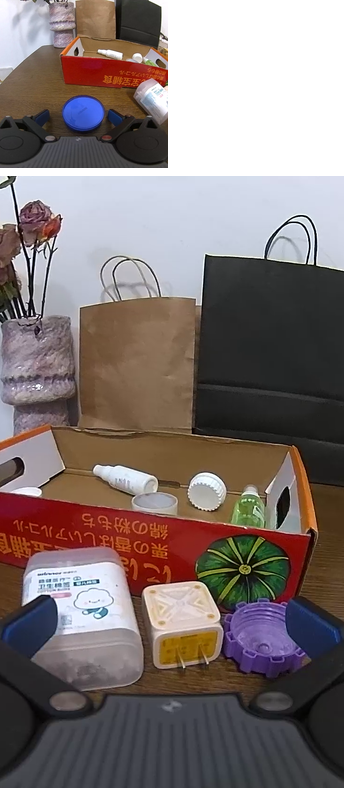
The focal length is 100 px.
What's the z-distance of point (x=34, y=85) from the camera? 8.5 inches.
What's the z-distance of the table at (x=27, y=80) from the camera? 9.2 inches.
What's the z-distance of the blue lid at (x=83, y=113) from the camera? 5.4 inches.
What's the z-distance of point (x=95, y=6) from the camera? 14.3 inches.
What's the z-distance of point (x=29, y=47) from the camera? 21.8 inches.
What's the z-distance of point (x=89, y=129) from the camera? 4.8 inches.
